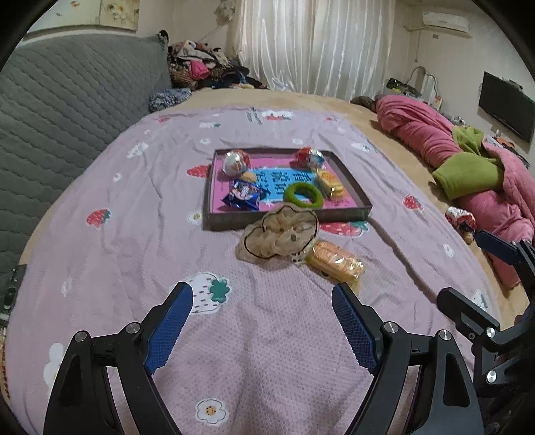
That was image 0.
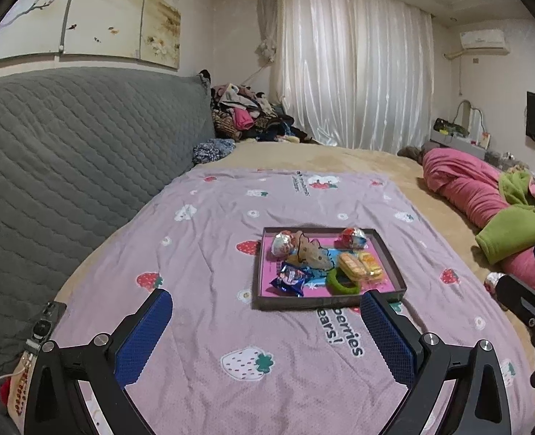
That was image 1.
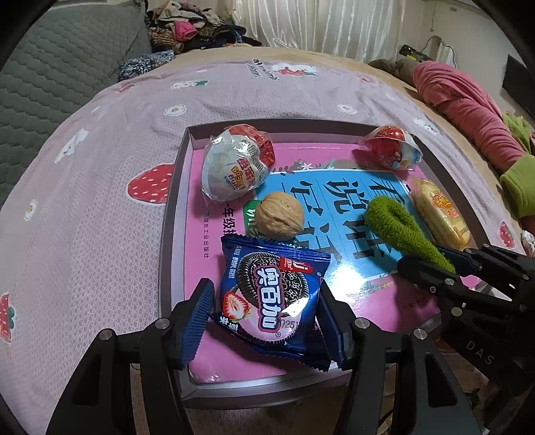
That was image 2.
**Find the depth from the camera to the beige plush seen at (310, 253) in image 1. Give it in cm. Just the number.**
44.3

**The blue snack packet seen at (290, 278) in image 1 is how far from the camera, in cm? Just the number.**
42.1

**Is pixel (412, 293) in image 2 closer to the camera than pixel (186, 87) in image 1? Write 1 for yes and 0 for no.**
1

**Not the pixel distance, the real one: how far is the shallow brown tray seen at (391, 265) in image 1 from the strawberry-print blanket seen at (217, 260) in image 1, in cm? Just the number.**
40.2

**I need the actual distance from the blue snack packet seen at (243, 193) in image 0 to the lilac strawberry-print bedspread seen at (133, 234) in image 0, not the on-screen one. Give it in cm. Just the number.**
20.4

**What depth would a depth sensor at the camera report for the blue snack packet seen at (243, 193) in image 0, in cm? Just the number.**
35.4

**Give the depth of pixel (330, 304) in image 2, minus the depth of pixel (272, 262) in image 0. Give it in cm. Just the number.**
-19.6

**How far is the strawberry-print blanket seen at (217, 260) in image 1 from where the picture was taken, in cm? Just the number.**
49.9

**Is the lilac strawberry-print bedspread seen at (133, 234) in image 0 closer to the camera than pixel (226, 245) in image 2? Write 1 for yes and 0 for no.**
0

